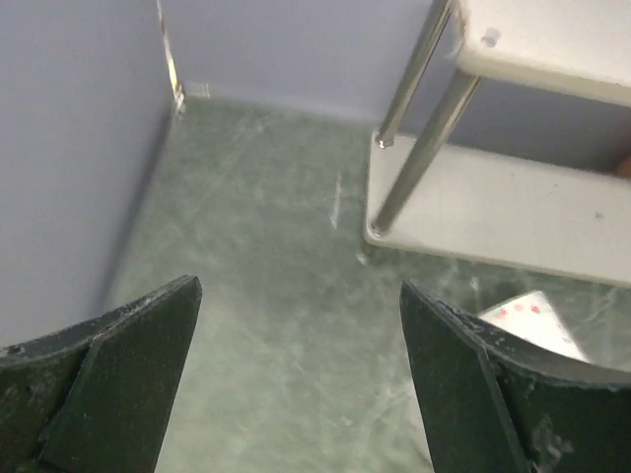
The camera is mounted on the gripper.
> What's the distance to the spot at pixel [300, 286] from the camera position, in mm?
The spot at pixel [300, 286] sits about 537 millimeters away.
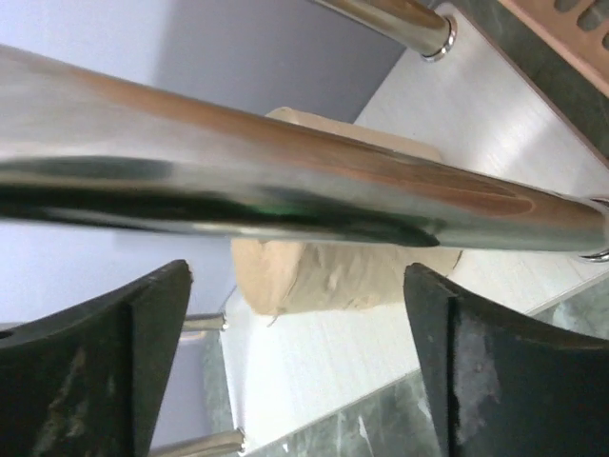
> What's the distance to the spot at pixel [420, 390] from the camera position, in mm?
The spot at pixel [420, 390] sits about 321 millimeters away.
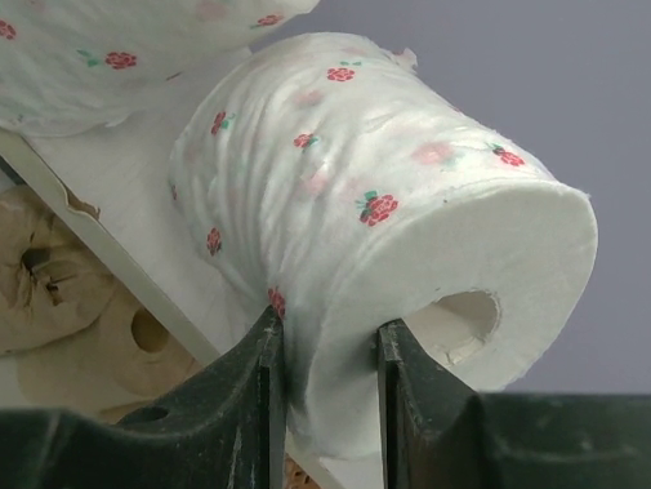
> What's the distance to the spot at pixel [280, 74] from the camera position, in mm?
The spot at pixel [280, 74] sits about 164 millimeters away.
